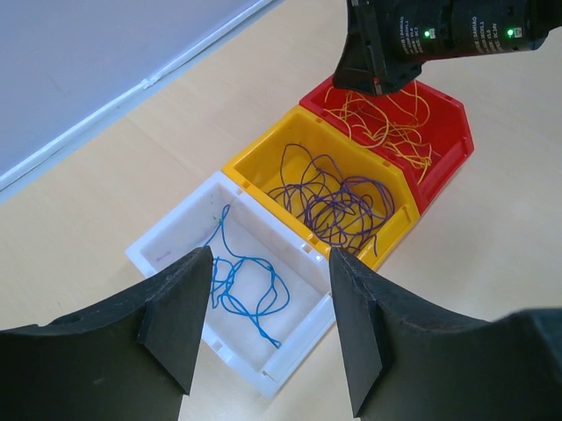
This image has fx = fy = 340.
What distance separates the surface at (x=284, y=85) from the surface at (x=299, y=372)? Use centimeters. I'd say 38.4 cm.
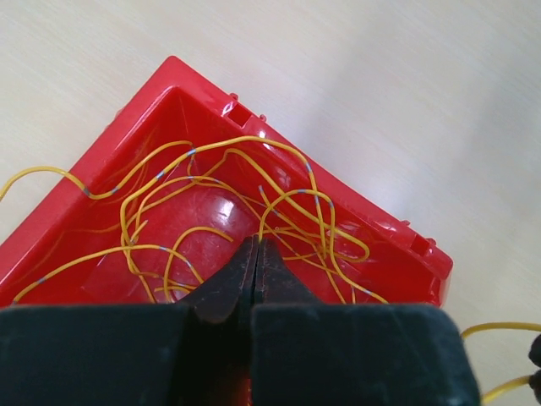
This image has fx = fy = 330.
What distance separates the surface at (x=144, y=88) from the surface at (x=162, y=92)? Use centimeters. I'd say 0.7 cm.
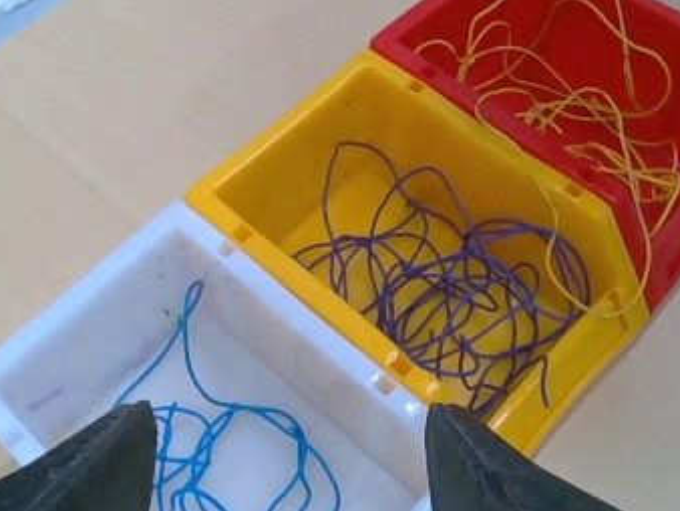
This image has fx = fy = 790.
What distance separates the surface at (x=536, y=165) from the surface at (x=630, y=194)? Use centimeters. I'd say 4.2 cm.
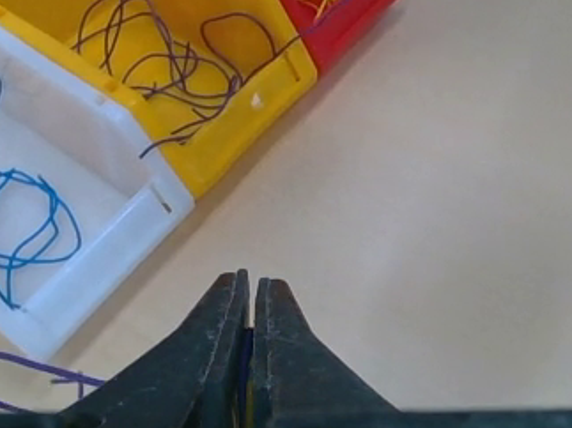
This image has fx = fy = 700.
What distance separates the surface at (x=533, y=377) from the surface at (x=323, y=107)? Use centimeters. I'd say 21.4 cm.
